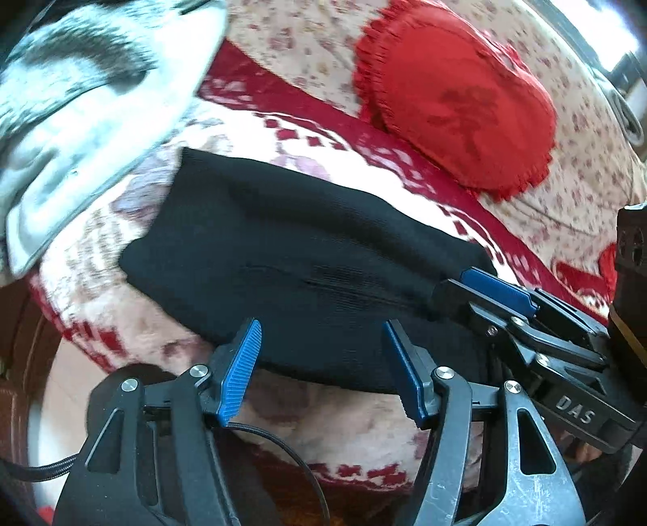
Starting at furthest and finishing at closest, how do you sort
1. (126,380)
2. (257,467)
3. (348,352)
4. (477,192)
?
(477,192)
(257,467)
(348,352)
(126,380)

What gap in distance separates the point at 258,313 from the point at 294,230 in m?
0.061

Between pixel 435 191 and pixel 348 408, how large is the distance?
0.268m

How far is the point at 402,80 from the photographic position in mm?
302

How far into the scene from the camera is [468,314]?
0.110 m

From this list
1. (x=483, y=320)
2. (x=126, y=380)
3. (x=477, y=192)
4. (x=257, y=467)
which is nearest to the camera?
(x=126, y=380)

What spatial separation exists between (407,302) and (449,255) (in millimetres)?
75

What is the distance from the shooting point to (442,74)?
26.8 cm

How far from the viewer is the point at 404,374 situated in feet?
0.268

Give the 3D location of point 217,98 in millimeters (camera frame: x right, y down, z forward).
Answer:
(-140, -228, 263)

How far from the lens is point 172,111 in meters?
0.202

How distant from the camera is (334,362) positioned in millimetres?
134

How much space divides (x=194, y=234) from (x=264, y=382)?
106mm

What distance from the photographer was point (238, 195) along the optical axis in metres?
0.160

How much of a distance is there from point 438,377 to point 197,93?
38.8cm

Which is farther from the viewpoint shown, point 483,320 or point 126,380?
point 483,320

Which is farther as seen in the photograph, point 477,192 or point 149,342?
point 477,192

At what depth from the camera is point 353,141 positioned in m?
0.282

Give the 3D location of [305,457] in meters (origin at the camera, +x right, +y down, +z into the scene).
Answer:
(-0.013, 0.156, 0.158)

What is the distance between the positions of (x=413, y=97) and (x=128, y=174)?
15.93 inches

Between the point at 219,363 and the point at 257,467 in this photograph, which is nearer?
the point at 219,363

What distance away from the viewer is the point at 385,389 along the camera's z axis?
0.456 ft

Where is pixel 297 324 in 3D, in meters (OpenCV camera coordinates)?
(-0.013, 0.033, 0.139)
